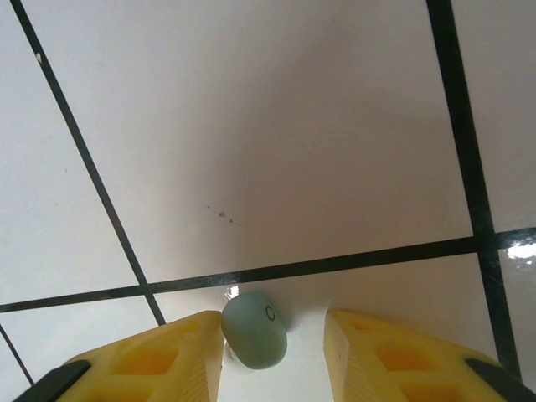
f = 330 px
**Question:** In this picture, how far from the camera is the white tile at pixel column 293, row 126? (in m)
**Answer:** The camera is 0.076 meters from the white tile at pixel column 293, row 126.

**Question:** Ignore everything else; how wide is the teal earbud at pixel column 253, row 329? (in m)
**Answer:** It's about 0.017 meters across.

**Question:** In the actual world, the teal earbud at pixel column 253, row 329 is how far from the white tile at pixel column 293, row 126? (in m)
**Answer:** Straight line: 0.052 meters.

